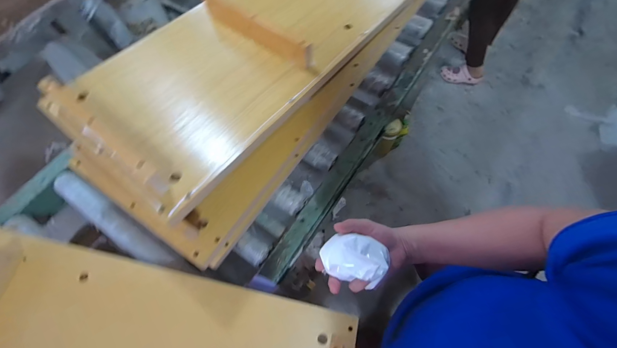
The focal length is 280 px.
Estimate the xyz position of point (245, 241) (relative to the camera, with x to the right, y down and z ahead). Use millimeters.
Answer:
(-150, 159, 654)

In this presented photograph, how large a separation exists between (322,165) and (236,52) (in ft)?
1.133

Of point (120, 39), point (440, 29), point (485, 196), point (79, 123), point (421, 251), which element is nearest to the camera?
point (421, 251)

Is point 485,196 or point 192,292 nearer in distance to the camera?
point 192,292

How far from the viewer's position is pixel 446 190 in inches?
58.13

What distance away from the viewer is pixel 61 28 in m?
1.634

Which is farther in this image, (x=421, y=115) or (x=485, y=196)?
(x=421, y=115)

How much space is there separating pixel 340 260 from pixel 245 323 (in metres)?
0.313

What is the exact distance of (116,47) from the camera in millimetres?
1317

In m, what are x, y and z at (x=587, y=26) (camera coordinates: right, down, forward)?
(1.813, -0.957, 1.823)

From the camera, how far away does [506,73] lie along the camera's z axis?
5.716 ft

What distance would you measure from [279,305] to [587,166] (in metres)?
1.831

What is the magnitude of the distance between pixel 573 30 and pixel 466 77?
2.794 ft

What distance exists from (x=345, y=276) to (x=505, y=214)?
22.7 centimetres

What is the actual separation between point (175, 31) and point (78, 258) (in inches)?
21.51

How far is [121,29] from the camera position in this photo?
1898 mm

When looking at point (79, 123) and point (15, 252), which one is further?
point (15, 252)

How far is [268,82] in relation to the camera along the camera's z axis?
0.695 meters

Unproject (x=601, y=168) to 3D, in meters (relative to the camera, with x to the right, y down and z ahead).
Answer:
(1.530, -0.026, 1.465)

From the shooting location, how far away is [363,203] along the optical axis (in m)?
1.457

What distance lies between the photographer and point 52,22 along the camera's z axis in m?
1.605

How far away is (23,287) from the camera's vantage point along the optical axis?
0.573 m

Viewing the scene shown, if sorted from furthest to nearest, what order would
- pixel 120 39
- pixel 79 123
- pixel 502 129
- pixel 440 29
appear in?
pixel 120 39, pixel 502 129, pixel 440 29, pixel 79 123
